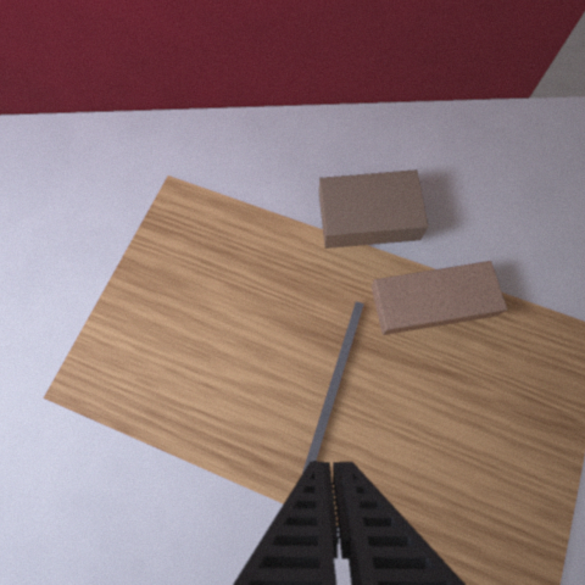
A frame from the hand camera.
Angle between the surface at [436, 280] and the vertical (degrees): 90°
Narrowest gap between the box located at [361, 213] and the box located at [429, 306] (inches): 1.6 inches
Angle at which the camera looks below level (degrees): 71°
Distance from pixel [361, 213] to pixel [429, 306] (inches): 4.3 inches
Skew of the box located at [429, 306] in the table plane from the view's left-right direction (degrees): 9°
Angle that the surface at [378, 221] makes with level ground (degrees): 0°
